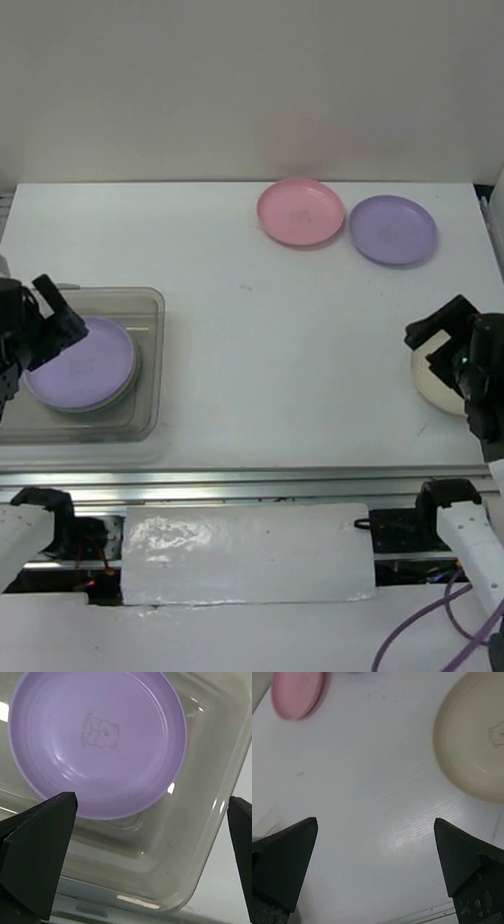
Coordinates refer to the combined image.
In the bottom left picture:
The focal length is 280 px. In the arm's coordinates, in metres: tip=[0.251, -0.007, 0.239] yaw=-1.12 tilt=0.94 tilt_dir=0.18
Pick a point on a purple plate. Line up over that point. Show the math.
Purple plate: pixel (98, 730)
Where the gripper would land: (102, 785)
Gap right in the picture ≈ -0.004 m
Gap up in the picture ≈ 0.061 m
Picture right, in the arm's axes = (cos(yaw), sin(yaw)) = (cos(-1.12), sin(-1.12)) = (0.436, -0.900)
Picture up, in the arm's axes = (-sin(yaw), cos(yaw)) = (0.900, 0.436)
Move = gap right × picture right + gap up × picture up = -0.004 × (0.436, -0.900) + 0.061 × (0.900, 0.436) = (0.053, 0.030) m
New position = tip + move = (0.251, -0.007) + (0.053, 0.030) = (0.304, 0.023) m
Distance to move = √(0.053² + 0.030²) = 0.061 m
Lined up before moving (within 0.02 m)? 0.061 ≥ 0.02, so no
